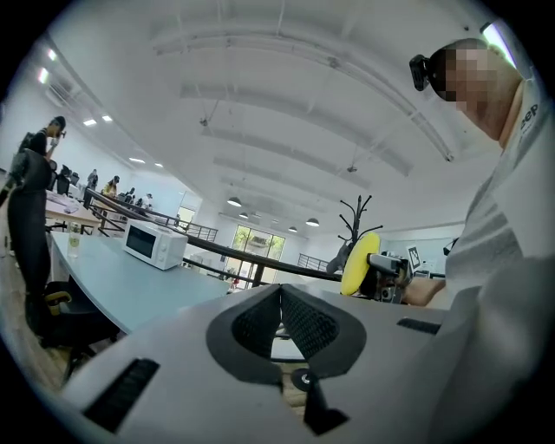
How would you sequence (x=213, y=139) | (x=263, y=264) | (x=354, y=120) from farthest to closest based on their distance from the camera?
(x=213, y=139) → (x=354, y=120) → (x=263, y=264)

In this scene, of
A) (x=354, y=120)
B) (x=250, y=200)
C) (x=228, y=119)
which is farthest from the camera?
(x=250, y=200)

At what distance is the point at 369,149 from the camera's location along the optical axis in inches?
91.70

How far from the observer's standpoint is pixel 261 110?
2.389 metres

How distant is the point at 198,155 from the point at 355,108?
15.294ft

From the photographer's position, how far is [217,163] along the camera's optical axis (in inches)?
181.50

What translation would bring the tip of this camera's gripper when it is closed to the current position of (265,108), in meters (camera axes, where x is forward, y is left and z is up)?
(1.973, 0.252, 2.250)

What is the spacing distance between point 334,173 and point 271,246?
16.855ft

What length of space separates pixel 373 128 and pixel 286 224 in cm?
595.7

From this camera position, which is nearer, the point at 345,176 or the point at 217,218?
the point at 345,176

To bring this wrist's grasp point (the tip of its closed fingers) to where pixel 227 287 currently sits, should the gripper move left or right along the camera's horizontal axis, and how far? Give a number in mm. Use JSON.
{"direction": "left", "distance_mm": 393}

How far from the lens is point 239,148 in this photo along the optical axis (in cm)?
378.8

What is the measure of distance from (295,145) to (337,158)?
4.047 ft

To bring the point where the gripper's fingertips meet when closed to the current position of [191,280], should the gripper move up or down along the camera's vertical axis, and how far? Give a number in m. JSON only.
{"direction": "down", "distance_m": 0.365}

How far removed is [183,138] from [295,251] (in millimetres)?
7275

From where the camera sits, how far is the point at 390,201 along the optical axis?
12.738 feet

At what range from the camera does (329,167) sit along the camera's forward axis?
3659 mm

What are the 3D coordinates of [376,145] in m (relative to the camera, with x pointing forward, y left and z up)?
(2.215, -2.142, 1.660)

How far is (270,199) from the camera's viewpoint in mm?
6730

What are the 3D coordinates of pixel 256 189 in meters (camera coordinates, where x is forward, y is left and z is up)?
(6.167, 1.066, 1.541)

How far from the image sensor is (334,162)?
3.461 m

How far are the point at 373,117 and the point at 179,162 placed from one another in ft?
15.706

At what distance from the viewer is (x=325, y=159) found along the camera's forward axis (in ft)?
11.430

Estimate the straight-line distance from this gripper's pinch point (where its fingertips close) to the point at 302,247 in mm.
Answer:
7814

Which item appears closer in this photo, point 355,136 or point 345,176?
point 355,136

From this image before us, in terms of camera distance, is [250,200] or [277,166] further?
[250,200]

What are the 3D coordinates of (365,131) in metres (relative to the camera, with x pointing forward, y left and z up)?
(2.090, -1.798, 1.861)
